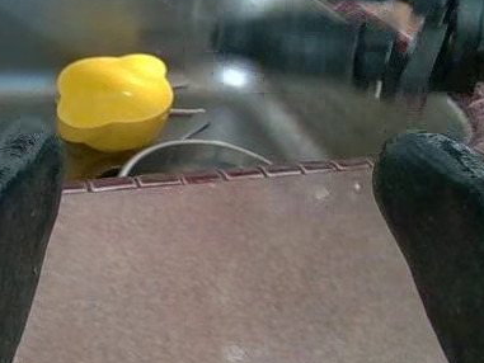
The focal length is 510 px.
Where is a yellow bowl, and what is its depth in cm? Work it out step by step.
Position in the image: (114, 98)
Edge pixels: (57, 108), (173, 99)
Apparent span = √((173 − 57)² + (108 − 99)²) = 116 px
True span ≈ 10.7 cm
Depth = focal length × true span / apparent span = 510 × 10.7 / 116 = 47.0 cm
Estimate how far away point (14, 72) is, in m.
0.49
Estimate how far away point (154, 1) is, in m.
0.51
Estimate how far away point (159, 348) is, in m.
0.15
